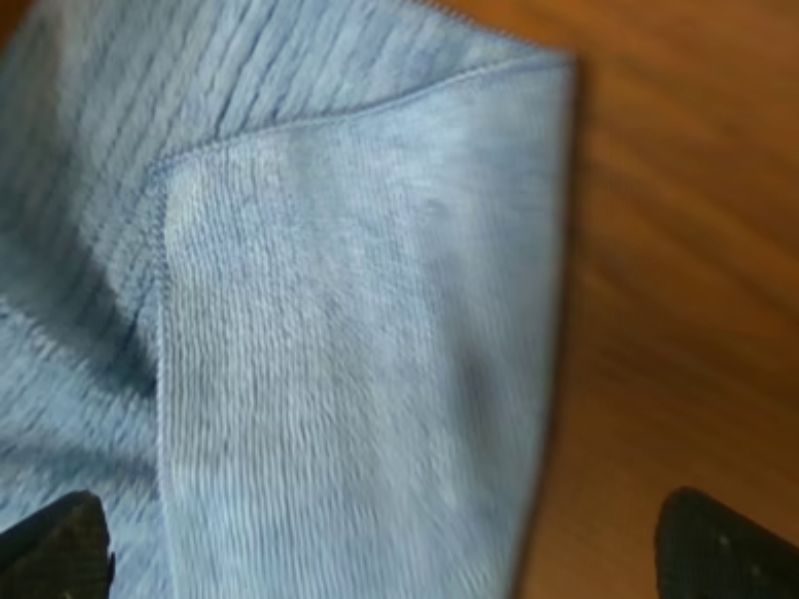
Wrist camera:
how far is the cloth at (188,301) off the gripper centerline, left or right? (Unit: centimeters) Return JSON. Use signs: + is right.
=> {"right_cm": -5.6}
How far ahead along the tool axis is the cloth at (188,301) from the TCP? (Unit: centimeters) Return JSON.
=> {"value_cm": 11.0}
